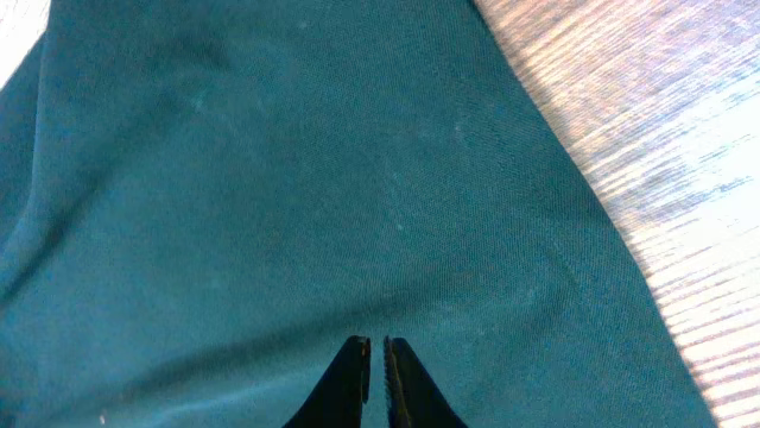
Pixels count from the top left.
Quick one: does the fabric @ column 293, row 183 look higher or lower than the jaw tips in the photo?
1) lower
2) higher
2
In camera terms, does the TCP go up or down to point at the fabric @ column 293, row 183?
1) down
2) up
2
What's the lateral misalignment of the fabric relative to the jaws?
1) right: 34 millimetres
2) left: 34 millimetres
2
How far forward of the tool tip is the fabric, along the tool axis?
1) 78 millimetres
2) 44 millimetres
1
